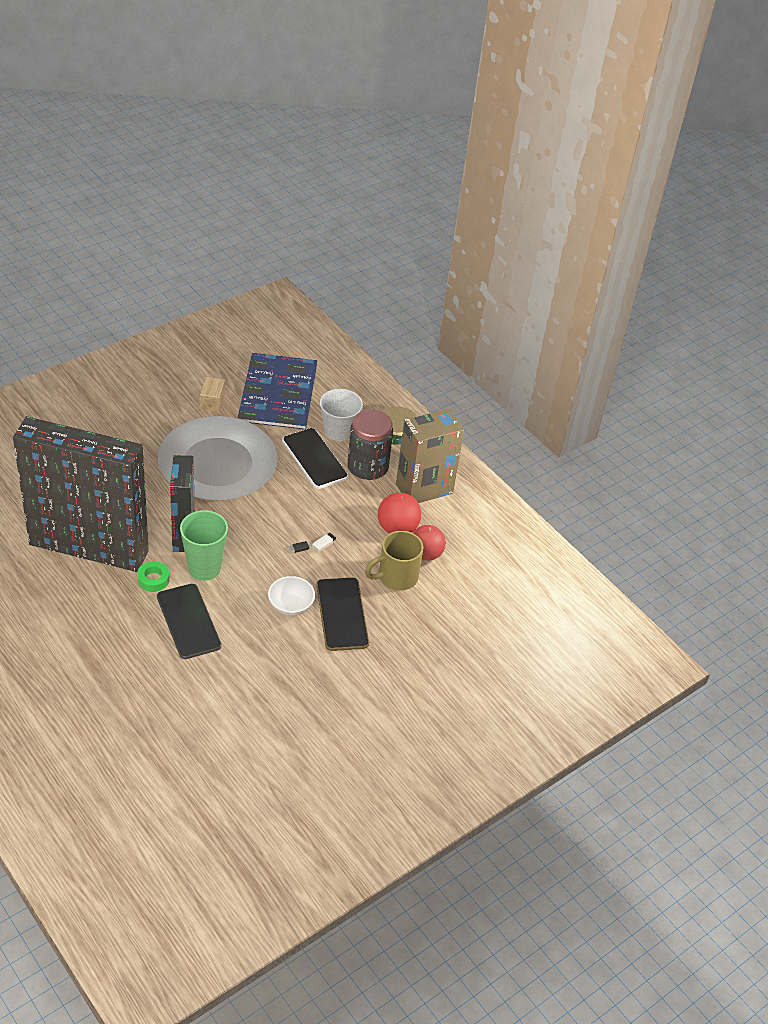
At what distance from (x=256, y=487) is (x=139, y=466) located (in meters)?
0.35

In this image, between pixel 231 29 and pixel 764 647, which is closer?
pixel 764 647

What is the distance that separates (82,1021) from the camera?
8.783ft

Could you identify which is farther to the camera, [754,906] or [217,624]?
[754,906]

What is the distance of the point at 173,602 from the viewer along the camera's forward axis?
8.185 feet

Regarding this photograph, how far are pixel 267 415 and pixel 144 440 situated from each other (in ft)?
0.83

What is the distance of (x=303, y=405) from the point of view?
9.417 ft

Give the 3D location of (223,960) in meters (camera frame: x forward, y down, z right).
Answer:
(2.058, 0.659, -0.236)

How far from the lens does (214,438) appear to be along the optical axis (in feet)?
9.16

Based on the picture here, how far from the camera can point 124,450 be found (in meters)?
2.37

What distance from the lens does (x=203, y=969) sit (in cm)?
204.6

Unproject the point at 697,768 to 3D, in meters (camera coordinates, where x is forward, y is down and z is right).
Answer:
(3.190, 0.585, 0.715)

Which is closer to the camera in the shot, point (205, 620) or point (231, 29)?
point (205, 620)

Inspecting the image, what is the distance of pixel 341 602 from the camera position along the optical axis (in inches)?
99.50

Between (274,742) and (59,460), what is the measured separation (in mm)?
601

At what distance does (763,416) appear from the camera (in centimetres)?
403.6

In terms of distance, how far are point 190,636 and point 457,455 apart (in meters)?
0.62
